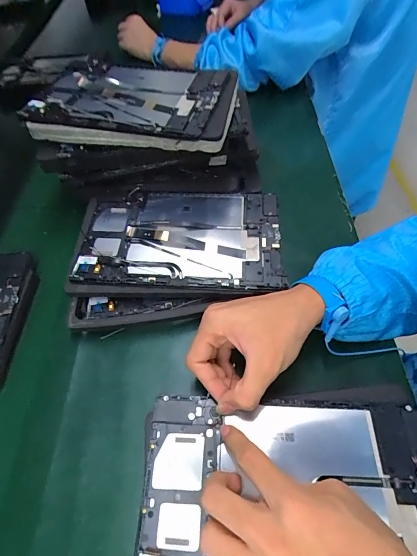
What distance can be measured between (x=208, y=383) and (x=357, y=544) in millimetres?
149

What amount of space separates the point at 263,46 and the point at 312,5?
0.098m

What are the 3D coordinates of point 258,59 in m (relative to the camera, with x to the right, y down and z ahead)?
(0.088, -0.388, 0.573)

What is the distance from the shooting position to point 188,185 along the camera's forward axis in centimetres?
44.5

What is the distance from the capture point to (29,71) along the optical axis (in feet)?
2.270

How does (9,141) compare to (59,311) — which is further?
(9,141)

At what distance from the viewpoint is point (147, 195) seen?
0.441m

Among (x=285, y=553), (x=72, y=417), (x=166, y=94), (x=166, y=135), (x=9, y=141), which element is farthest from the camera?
(x=9, y=141)

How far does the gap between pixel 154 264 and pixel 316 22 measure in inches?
20.53

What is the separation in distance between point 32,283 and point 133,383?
0.191m

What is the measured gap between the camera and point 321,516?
19.8 cm

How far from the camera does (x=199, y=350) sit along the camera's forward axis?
0.296 meters

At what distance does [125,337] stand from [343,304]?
0.237 meters

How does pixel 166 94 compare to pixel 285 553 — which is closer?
pixel 285 553

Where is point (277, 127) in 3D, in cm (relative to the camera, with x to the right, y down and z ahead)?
(14.6, -32.0, 68.6)

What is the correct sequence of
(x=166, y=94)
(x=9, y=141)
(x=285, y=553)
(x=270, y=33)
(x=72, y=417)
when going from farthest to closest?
(x=9, y=141), (x=270, y=33), (x=166, y=94), (x=72, y=417), (x=285, y=553)

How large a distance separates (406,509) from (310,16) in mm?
691

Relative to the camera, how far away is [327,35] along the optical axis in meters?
0.563

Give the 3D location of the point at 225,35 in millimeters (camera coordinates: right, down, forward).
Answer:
(33, -468, 625)

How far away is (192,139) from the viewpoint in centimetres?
36.4

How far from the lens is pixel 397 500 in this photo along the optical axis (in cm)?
25.5

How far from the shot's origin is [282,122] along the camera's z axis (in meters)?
0.685

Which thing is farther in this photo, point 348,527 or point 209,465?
point 209,465
